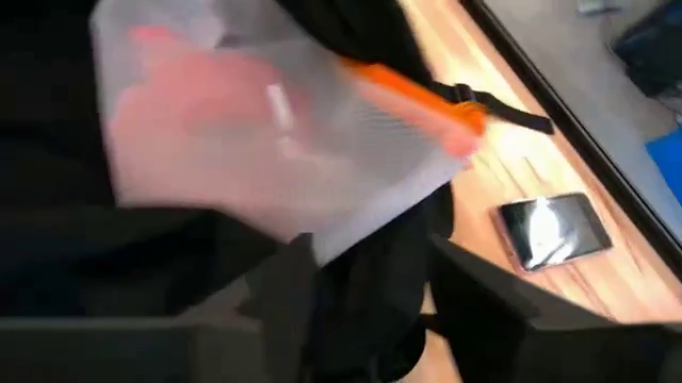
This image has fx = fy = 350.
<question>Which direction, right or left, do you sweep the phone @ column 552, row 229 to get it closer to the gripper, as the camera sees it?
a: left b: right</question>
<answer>a</answer>
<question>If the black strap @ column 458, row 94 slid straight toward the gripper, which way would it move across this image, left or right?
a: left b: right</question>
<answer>a</answer>
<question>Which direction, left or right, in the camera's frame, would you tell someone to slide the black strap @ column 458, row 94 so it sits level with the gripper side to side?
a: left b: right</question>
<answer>a</answer>
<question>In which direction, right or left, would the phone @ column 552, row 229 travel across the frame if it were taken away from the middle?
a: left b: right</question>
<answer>b</answer>
